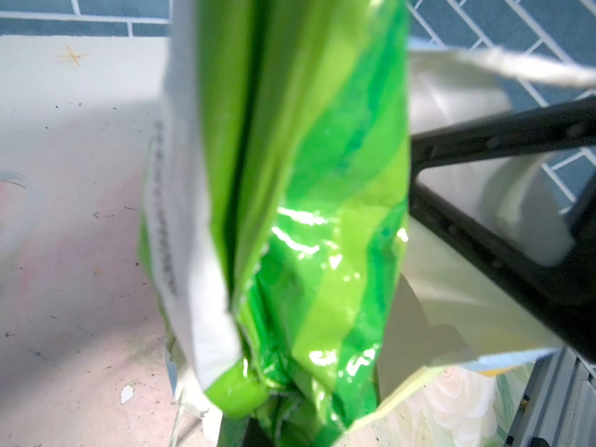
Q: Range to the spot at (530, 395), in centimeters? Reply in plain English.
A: The camera sees the spot at (530, 395) at a depth of 40.5 centimeters.
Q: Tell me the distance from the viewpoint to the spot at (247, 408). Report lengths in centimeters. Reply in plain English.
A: The spot at (247, 408) sits 6.4 centimeters from the camera.
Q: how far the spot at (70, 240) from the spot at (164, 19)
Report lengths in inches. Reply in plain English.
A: The actual distance between the spot at (70, 240) and the spot at (164, 19) is close to 13.7 inches.
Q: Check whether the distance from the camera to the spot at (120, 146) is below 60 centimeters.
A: yep
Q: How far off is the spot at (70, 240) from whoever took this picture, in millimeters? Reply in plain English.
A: Relative to the camera, the spot at (70, 240) sits at a depth of 218 millimeters.
